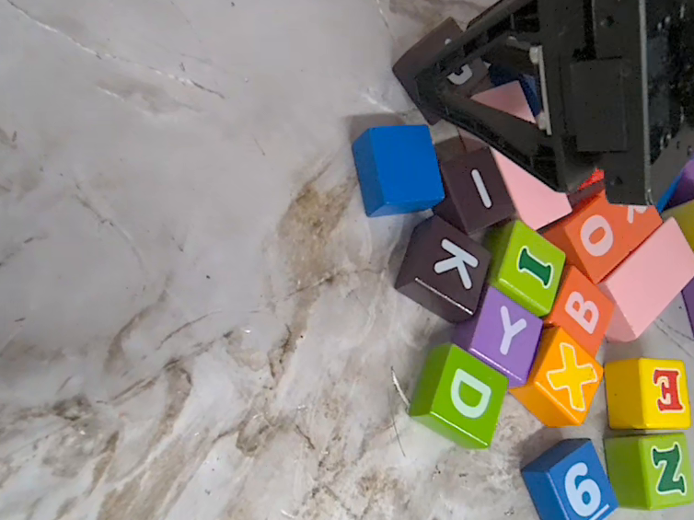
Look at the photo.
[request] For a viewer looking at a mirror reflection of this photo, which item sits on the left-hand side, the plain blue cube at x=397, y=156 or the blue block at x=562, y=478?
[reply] the blue block
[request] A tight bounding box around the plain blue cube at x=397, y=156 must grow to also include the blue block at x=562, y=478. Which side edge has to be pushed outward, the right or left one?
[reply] right
